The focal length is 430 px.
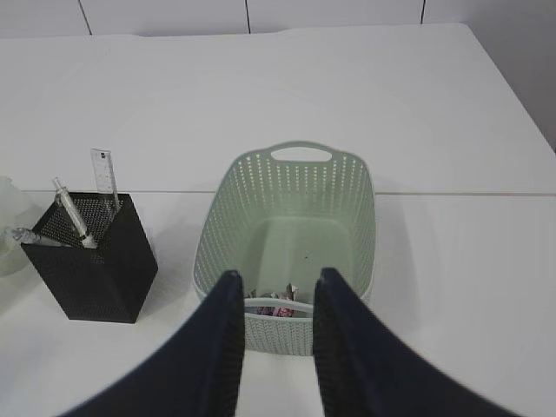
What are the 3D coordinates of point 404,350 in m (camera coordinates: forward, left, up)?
(0.078, -0.023, -0.029)

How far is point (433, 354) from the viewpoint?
0.38 meters

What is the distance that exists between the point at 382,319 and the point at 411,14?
796 millimetres

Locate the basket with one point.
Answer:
(287, 153)

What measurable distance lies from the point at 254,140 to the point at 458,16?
0.62 meters

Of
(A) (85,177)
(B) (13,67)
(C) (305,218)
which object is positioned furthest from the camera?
(B) (13,67)

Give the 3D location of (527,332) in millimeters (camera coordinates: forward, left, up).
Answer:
(384, -222, -125)

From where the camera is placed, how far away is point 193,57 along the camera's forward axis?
36.66 inches

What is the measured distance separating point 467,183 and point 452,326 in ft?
0.71

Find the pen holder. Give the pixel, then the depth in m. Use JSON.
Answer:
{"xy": [91, 261], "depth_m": 0.367}

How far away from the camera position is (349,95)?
74.9 centimetres

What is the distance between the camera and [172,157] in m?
0.64

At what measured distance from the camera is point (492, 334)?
1.265 ft

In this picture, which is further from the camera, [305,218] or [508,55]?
[508,55]

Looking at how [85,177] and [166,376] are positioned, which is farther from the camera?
[85,177]

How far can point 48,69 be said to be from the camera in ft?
3.09

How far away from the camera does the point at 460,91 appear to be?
2.385 ft

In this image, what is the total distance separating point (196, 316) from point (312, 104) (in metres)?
0.67

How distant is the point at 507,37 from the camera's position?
99.0 cm
